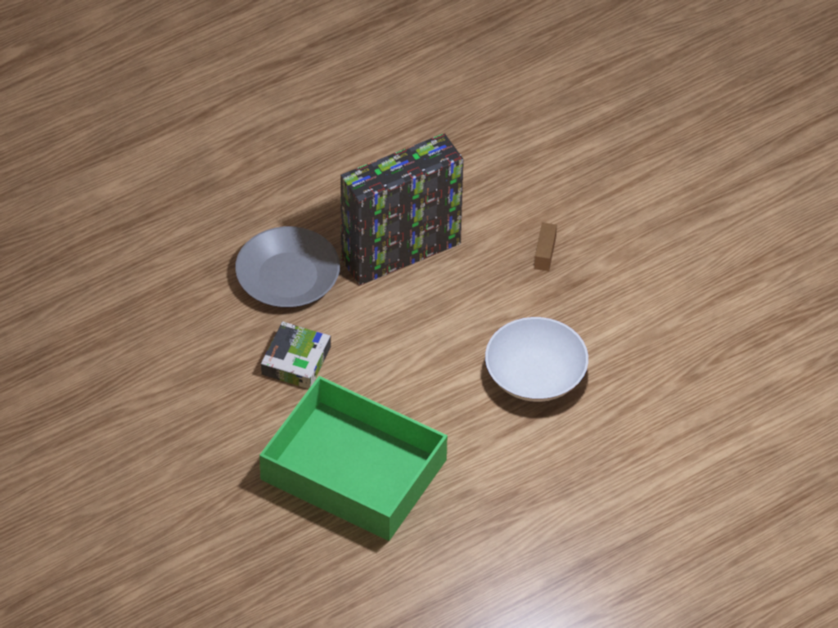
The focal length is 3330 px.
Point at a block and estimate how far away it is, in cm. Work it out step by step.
Location: (545, 246)
Edges: (541, 269), (550, 223)
Size in the image = sqrt((550 - 541)**2 + (269 - 223)**2) = 47 px
Real size ~ 7.5 cm
Depth = focal length * real size / size in the image = 3330 * 7.5 / 47 = 531.4 cm
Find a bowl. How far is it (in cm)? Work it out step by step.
Location: (536, 358)
Edges: (485, 359), (587, 359)
Size in the image = 587 - 485 = 102 px
Real size ~ 15.0 cm
Depth = focal length * real size / size in the image = 3330 * 15.0 / 102 = 489.7 cm
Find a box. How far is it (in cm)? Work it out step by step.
Location: (295, 355)
Edges: (269, 347), (323, 363)
Size in the image = sqrt((323 - 269)**2 + (363 - 347)**2) = 56 px
Real size ~ 8.3 cm
Depth = focal length * real size / size in the image = 3330 * 8.3 / 56 = 493.6 cm
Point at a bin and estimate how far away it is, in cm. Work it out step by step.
Location: (353, 458)
Edges: (283, 423), (424, 491)
Size in the image = sqrt((424 - 283)**2 + (491 - 423)**2) = 157 px
Real size ~ 22.7 cm
Depth = focal length * real size / size in the image = 3330 * 22.7 / 157 = 481.5 cm
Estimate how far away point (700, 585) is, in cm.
469.0
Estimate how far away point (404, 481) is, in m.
4.794
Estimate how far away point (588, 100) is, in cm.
526.4
